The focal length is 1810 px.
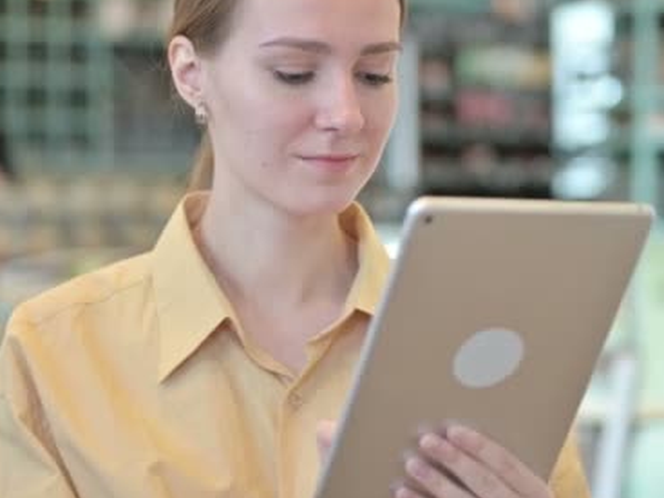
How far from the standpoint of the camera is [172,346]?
1.66m

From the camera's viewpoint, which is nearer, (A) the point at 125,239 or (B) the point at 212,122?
(B) the point at 212,122

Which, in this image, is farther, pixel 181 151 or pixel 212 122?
pixel 181 151

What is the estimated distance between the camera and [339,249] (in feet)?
5.82

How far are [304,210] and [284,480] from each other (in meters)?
0.25

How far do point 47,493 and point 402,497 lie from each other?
0.35m

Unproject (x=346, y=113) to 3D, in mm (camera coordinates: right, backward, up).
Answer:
(12, -1556, 117)

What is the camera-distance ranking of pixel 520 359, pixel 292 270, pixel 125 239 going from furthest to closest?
pixel 125 239
pixel 292 270
pixel 520 359

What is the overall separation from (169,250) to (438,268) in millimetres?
466

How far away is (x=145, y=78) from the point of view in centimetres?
991

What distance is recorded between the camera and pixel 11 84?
31.3ft

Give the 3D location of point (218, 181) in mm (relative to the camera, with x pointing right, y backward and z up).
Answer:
(-109, -1726, 64)

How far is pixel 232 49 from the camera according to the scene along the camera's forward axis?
1.62 meters

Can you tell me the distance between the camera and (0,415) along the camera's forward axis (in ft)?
5.32

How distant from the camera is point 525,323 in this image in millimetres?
1410

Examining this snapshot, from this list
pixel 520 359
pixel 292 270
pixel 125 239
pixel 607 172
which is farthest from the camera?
pixel 125 239

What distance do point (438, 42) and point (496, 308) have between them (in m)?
6.48

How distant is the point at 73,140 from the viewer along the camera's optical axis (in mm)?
9740

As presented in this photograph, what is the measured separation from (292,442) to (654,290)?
17.6 ft

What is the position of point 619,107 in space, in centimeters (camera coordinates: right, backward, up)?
(116, -724, 57)

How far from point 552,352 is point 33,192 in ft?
24.6

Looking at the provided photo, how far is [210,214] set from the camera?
176cm

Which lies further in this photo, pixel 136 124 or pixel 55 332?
pixel 136 124
